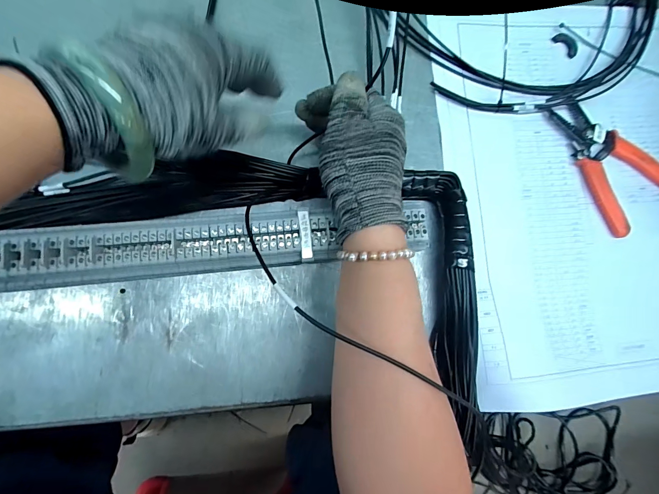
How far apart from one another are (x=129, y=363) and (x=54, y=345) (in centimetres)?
6.3

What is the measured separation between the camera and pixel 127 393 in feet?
0.956

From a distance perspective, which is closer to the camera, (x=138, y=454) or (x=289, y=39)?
(x=289, y=39)

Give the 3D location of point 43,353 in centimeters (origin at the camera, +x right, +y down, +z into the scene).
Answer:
(-23.7, 8.9, 28.9)

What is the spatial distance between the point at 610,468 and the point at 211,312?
40.23 inches

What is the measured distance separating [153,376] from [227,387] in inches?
2.45

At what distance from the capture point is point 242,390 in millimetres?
302

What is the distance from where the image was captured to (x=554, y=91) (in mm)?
370

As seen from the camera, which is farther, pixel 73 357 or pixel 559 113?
pixel 559 113

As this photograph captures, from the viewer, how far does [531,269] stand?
1.149ft

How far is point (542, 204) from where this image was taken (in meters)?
0.356

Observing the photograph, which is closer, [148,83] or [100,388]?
[148,83]

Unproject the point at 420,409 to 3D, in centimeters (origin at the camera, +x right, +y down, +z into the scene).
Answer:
(5.6, 10.0, 21.5)

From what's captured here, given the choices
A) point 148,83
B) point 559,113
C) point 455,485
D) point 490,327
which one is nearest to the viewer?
point 148,83

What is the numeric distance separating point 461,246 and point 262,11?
0.995 feet

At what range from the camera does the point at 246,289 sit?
1.029 ft

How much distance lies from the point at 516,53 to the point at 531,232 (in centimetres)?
20.2

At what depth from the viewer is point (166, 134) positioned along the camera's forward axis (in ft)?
0.596

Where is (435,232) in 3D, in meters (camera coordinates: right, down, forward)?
(0.103, -0.014, 0.338)

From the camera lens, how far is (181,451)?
26.99 inches

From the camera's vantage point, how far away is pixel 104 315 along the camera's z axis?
297 millimetres

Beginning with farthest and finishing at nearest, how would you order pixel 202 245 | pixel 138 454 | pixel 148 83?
pixel 138 454 → pixel 202 245 → pixel 148 83

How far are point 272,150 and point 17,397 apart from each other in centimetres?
29.7
